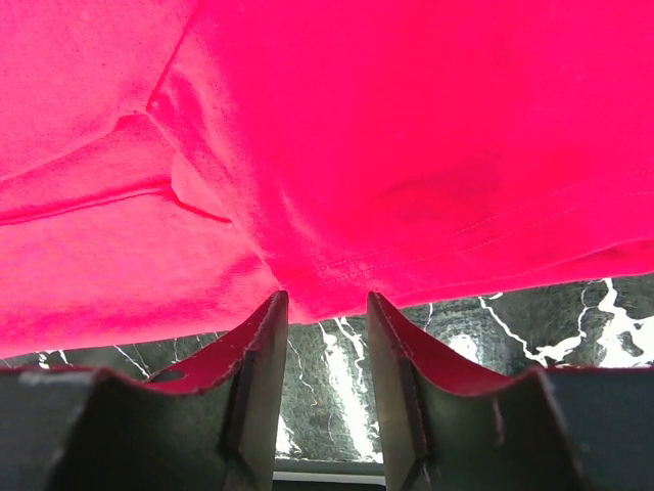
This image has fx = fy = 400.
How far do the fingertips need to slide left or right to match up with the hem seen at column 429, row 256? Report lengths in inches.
About 1.7 in to the right.
